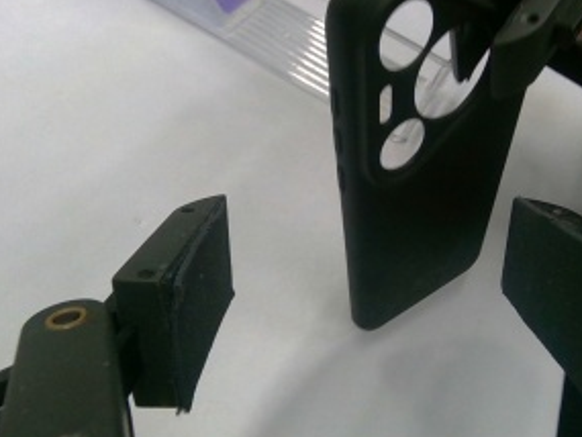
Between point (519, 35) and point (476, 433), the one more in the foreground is point (519, 35).
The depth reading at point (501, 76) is 12 cm.
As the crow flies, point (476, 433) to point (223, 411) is 13 cm.
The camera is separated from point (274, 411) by 20 cm.
